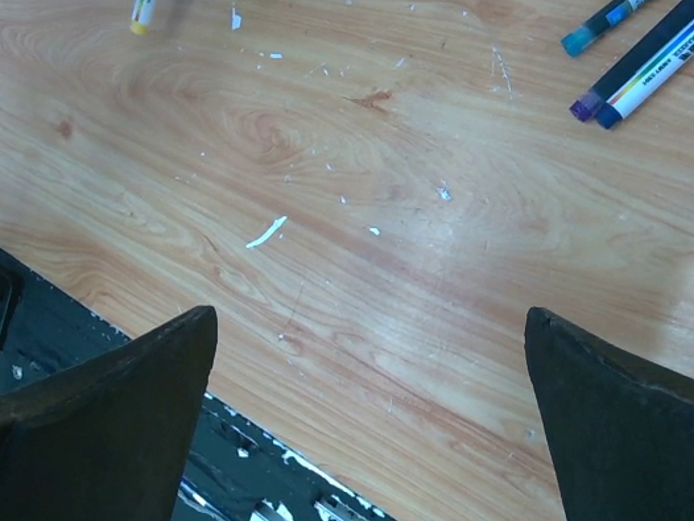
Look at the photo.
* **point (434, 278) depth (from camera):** 261 millimeters
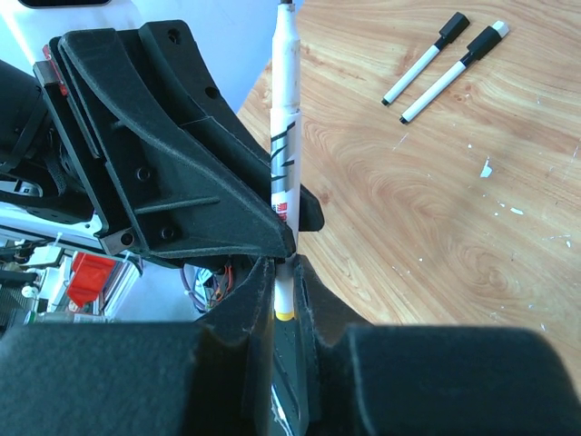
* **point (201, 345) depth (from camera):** 33 millimeters
